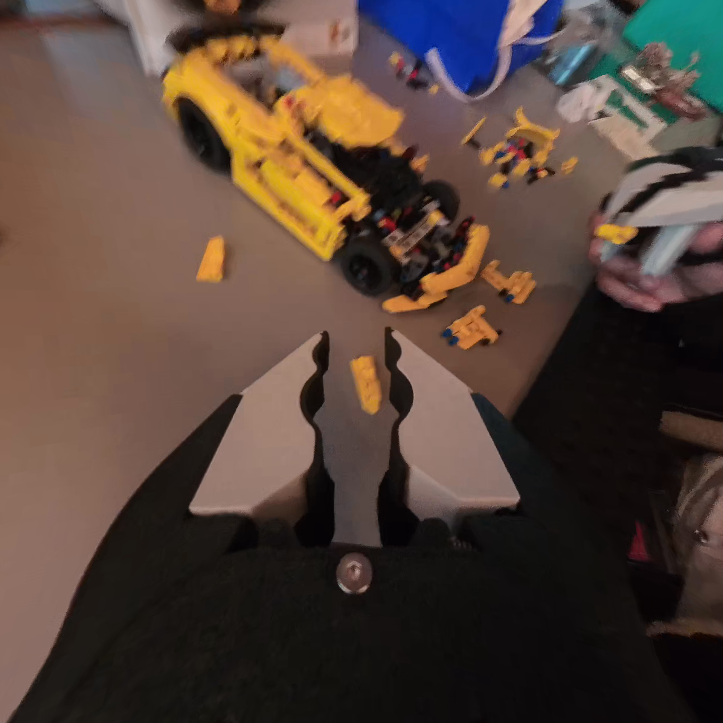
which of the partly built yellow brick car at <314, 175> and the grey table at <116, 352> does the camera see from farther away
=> The partly built yellow brick car.
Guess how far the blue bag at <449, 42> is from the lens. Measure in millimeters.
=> Roughly 410 mm.
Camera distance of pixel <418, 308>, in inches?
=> Roughly 9.8 in.
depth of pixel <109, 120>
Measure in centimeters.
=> Roughly 23.8 cm.
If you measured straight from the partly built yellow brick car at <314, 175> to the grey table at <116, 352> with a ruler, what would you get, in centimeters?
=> Roughly 16.5 cm.
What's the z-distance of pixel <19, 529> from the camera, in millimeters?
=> Roughly 133 mm.
